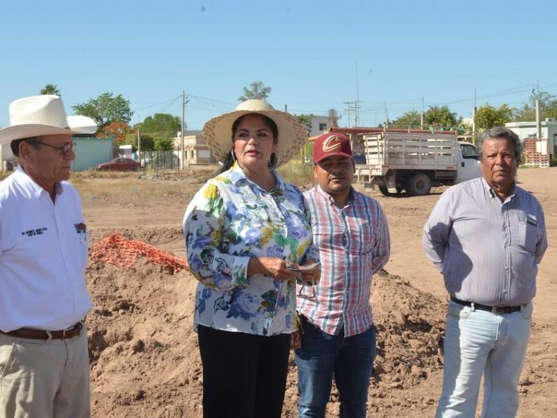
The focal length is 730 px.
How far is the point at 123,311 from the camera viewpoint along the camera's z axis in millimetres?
7723

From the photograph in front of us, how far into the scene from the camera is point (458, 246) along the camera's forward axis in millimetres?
4035

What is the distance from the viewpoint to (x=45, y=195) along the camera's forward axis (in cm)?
324

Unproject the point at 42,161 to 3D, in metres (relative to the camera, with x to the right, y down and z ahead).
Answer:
(-1.07, -0.22, 3.30)

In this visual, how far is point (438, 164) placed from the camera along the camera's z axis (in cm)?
2309

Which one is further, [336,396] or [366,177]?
[366,177]

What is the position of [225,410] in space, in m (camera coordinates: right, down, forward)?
(-0.23, 0.89, 3.21)

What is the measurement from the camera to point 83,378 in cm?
338

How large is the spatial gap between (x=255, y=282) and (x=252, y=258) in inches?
5.8

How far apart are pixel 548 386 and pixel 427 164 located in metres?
17.7

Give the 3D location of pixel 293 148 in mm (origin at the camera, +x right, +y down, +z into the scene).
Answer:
(79, -322, 3844)

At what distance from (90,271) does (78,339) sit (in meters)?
5.69

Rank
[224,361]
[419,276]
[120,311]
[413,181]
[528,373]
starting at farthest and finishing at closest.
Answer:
[413,181] → [419,276] → [120,311] → [528,373] → [224,361]

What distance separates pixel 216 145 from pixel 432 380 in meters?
3.17

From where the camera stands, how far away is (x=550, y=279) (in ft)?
35.2

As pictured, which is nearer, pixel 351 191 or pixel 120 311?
pixel 351 191

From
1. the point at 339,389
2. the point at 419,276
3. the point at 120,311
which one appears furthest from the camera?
the point at 419,276

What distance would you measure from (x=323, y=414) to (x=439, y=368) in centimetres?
254

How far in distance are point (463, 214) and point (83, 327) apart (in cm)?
210

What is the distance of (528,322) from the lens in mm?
4070

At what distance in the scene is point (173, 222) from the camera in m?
18.0

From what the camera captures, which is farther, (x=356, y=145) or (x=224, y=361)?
(x=356, y=145)

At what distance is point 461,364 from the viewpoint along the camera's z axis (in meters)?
4.01
